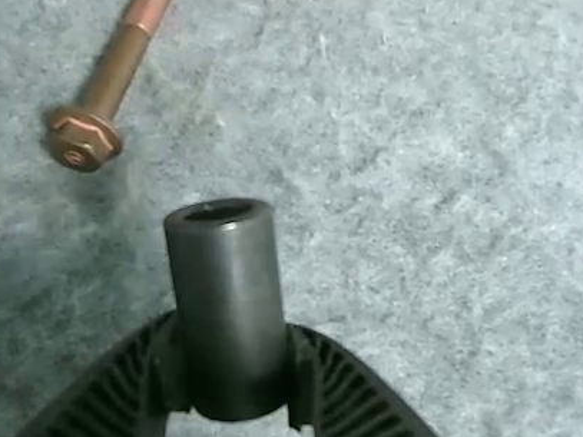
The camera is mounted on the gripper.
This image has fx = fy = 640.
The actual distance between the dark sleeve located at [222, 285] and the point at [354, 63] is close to 0.128 metres.
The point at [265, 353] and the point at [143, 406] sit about 0.024 metres from each other.
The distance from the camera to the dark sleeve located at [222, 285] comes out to 0.110 metres.
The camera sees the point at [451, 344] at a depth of 0.183 metres.
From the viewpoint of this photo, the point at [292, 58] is 0.210 metres away.
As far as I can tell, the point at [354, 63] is 0.216 metres from the camera.
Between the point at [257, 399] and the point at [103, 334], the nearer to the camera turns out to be the point at [257, 399].
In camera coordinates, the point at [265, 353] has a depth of 0.115 metres.
